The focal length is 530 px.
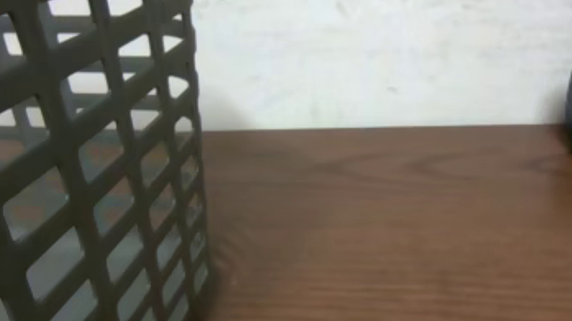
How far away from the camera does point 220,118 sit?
2.071ft

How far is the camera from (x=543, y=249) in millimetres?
376

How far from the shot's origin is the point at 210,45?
59.6 cm

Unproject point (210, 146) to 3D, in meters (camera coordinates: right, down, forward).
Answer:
(-0.078, -0.013, 0.596)

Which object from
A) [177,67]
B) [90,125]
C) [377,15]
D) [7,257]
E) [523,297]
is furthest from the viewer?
[377,15]

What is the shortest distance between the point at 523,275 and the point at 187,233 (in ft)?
0.76

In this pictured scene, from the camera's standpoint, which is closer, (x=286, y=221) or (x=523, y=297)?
(x=523, y=297)

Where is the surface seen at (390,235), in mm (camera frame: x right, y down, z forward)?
(84, 59, 415)

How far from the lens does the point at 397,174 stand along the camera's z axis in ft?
1.64

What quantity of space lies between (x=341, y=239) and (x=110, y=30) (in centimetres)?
25.7

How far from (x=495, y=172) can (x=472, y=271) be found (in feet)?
0.50

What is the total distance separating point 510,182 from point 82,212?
0.39 meters

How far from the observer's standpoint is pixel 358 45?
1.870 ft

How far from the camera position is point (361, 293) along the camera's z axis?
14.04 inches

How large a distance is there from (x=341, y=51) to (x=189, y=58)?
1.070 feet

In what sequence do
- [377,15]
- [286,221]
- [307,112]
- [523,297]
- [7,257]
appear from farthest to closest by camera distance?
[307,112]
[377,15]
[286,221]
[523,297]
[7,257]

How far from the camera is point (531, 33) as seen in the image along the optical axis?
53.7cm

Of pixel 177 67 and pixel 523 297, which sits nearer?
pixel 177 67

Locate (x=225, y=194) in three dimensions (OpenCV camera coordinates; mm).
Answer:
(-53, 32, 499)

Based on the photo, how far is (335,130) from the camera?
0.61 meters

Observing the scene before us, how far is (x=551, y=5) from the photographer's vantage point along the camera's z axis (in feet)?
1.71

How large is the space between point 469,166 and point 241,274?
0.25 metres

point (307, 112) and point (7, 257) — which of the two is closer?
point (7, 257)
